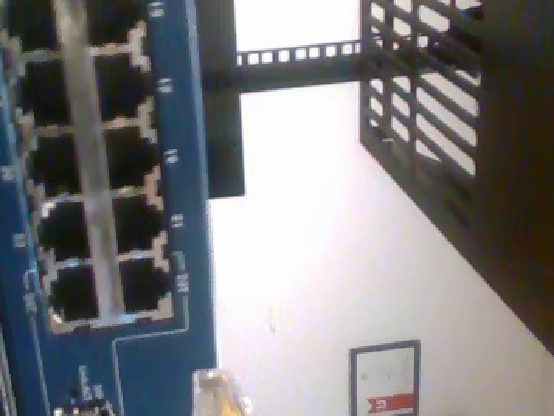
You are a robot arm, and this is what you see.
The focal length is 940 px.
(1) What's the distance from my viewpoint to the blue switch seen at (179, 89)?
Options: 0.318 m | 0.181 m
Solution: 0.181 m
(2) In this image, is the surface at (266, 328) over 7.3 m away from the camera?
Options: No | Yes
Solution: No
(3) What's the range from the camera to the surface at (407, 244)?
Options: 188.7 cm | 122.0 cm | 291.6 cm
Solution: 291.6 cm
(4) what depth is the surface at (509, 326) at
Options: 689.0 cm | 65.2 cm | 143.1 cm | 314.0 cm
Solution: 314.0 cm
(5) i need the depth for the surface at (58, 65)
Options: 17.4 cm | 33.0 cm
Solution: 17.4 cm
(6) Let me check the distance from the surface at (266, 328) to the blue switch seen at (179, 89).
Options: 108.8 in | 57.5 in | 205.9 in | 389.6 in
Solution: 108.8 in
